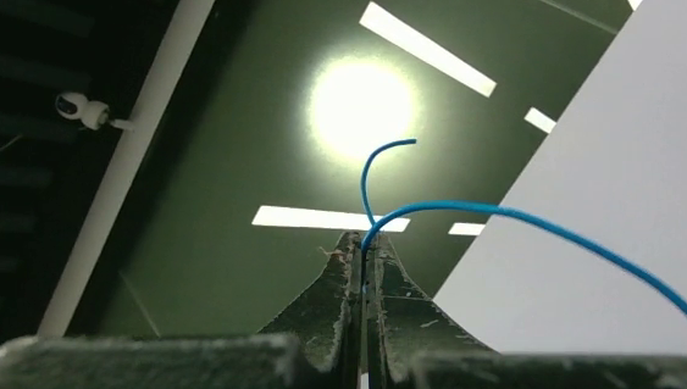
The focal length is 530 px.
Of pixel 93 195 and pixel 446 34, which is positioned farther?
pixel 93 195

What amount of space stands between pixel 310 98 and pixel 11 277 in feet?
3.442

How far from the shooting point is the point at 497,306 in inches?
29.21

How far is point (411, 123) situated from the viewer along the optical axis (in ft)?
4.181

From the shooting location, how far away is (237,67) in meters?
1.491

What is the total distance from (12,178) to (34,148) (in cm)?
9.7

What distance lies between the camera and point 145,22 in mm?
1474

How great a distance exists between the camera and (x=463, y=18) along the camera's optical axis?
119.5cm

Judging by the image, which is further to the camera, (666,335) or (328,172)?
(328,172)

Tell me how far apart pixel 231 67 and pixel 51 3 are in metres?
0.459

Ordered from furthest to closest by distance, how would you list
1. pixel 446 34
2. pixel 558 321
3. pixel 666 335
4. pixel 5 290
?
pixel 5 290
pixel 446 34
pixel 558 321
pixel 666 335

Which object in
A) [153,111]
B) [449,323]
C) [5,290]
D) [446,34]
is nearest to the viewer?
[449,323]

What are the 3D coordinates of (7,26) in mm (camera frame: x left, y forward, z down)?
(806, 1282, -406)

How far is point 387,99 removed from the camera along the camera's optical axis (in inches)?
51.06

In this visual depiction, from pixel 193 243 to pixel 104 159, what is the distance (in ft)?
1.137

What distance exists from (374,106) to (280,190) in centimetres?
35.4

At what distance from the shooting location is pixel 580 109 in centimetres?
68.2

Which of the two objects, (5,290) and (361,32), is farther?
(5,290)

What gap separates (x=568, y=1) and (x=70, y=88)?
125.9 cm

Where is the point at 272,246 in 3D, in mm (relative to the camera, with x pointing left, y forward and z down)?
(193, 1470, 144)

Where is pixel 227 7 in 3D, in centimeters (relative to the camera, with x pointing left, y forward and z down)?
(32.8, 149.5, -53.1)

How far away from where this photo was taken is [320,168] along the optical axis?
1393 millimetres

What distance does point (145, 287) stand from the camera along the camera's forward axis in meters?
1.707
